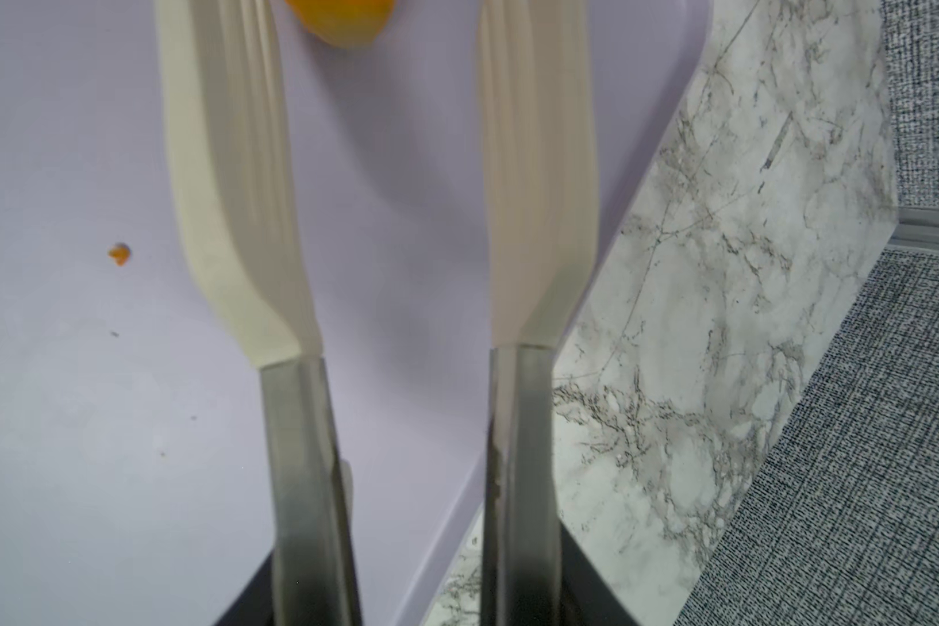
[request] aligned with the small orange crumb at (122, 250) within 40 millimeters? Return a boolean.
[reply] false
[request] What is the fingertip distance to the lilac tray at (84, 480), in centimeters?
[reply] 11.1 centimeters, roughly.
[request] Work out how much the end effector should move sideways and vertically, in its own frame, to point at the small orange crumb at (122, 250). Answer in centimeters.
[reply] To line the gripper up with the small orange crumb at (122, 250) in its own frame, it should move 8.8 centimeters left and 4.4 centimeters up.
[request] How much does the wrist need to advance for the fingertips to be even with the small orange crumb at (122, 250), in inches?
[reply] The small orange crumb at (122, 250) is 1.7 inches ahead.
